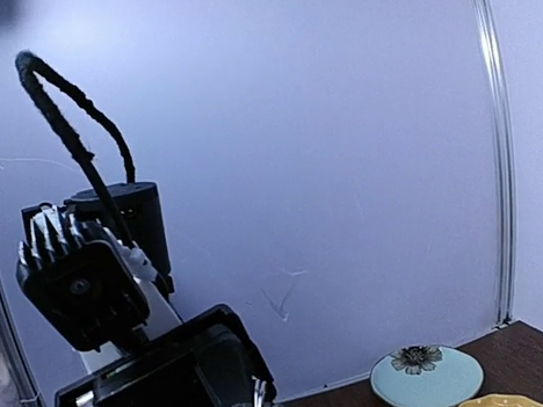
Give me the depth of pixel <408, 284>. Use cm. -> 73.0 cm.
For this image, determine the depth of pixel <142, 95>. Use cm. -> About 59.1 cm from the camera.
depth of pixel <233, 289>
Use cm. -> I'd estimate 66.3 cm.
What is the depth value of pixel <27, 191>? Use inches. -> Roughly 22.1 in.
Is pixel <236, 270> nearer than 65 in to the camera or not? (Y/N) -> Y
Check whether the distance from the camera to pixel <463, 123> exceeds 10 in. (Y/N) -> Y
